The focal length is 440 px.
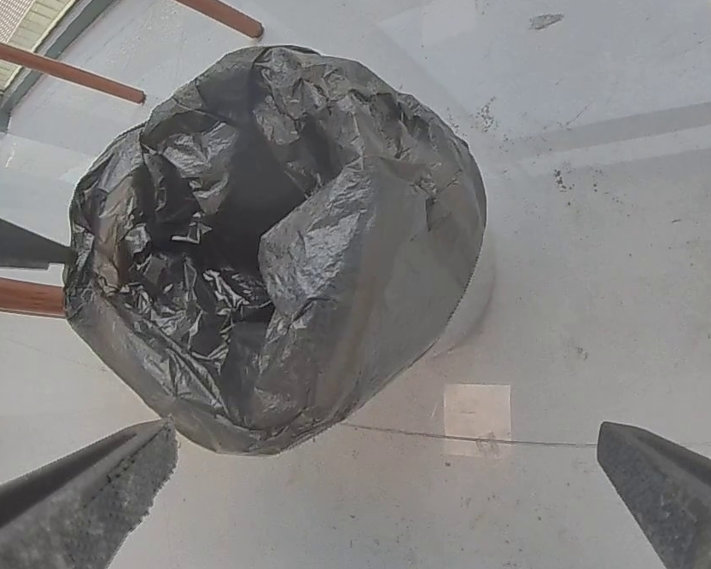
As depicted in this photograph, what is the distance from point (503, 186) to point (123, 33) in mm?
1049

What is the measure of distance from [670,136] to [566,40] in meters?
0.139

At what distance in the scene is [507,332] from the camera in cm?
38.3

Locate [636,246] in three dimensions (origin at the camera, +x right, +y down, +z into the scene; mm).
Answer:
(231, -26, 323)

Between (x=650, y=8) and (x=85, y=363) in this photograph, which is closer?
(x=650, y=8)

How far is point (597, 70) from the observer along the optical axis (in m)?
0.342

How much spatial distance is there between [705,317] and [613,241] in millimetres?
98

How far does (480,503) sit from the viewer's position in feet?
1.258

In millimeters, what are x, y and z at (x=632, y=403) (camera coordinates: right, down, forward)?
(221, 103, 317)

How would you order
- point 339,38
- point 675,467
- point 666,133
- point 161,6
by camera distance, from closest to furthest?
point 675,467 → point 666,133 → point 339,38 → point 161,6

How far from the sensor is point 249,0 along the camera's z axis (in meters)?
0.624

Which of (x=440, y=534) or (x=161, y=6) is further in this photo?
(x=161, y=6)

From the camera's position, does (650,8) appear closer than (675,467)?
No

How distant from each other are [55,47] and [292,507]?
4.988 feet

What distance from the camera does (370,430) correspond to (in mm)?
453

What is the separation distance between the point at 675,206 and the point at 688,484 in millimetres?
333

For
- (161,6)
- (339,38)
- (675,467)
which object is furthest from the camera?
(161,6)

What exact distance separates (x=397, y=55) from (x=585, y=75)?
8.44 inches

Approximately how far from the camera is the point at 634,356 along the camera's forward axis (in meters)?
0.319

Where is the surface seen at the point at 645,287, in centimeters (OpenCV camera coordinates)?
(23.4, 0.8, 31.7)

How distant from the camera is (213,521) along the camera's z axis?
0.586m

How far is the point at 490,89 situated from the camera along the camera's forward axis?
401 millimetres

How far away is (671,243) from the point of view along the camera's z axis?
30.6cm
